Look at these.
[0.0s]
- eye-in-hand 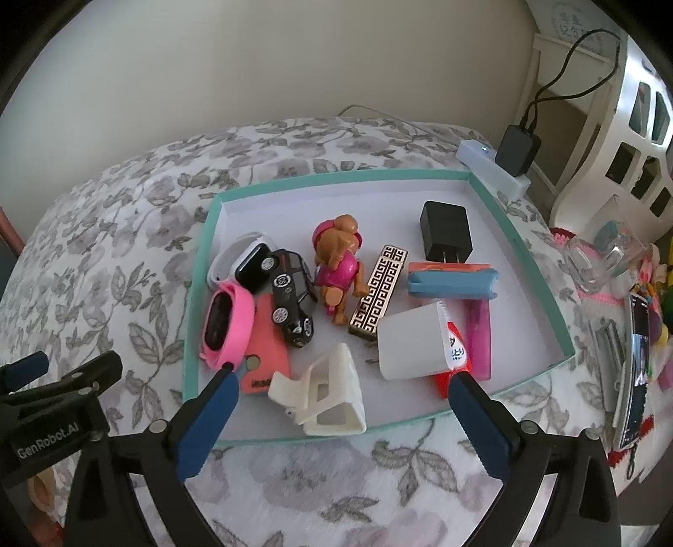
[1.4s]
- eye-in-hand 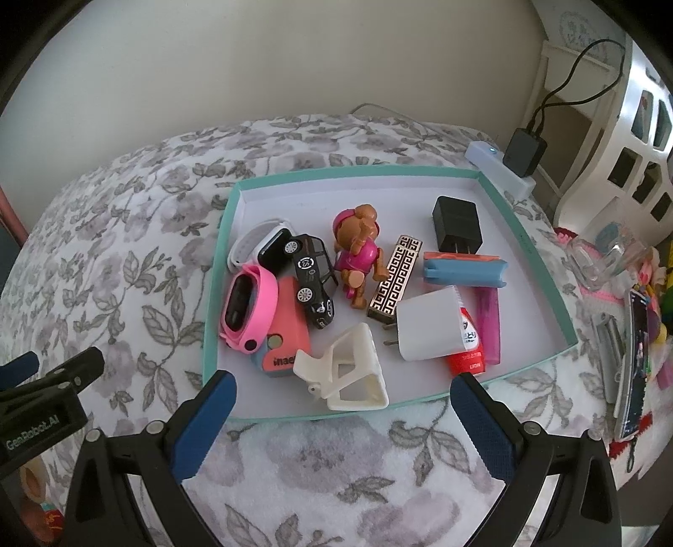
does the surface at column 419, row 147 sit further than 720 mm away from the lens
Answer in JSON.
{"value": false}
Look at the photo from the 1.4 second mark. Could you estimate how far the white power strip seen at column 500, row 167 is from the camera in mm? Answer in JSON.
{"value_mm": 285}
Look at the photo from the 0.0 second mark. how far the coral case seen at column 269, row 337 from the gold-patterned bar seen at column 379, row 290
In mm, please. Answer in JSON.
{"value_mm": 84}
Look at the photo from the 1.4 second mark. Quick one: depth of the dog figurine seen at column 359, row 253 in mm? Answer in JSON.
{"value_mm": 182}
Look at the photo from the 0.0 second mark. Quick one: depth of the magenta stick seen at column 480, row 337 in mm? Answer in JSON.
{"value_mm": 174}
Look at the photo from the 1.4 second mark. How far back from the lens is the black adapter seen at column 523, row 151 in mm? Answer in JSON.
{"value_mm": 240}
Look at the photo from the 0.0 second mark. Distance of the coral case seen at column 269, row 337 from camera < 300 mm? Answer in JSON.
{"value": true}
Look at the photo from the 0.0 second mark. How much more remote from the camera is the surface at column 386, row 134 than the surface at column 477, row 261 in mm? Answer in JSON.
{"value_mm": 133}
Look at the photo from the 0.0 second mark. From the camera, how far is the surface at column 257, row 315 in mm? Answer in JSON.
{"value_mm": 173}
